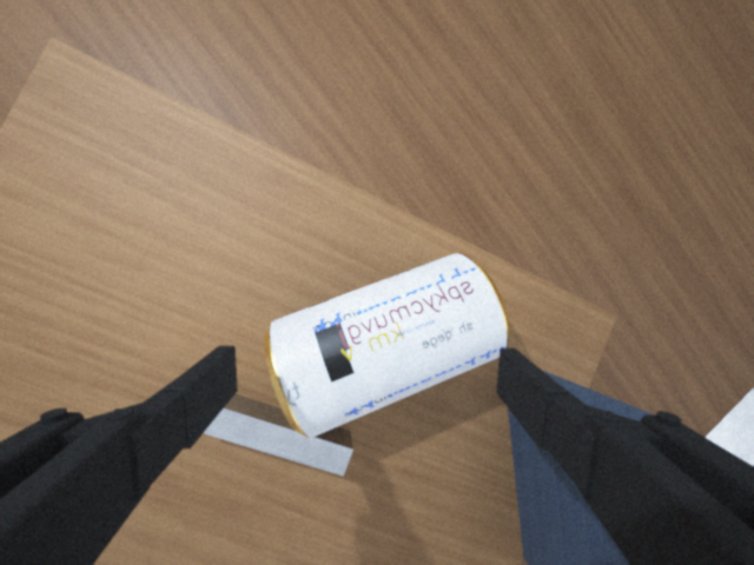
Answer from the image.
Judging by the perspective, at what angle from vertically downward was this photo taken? 8°
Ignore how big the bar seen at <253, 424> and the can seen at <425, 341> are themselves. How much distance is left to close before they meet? 0.7 centimeters
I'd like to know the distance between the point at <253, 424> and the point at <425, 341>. 11.1 centimeters
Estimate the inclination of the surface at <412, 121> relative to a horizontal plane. 0°
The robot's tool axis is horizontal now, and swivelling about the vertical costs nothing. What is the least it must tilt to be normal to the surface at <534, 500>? 0°
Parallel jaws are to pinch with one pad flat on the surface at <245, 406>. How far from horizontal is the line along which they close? 0°
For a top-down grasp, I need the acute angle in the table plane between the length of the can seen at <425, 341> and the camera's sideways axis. 20°
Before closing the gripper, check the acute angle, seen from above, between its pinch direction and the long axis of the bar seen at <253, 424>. 20°
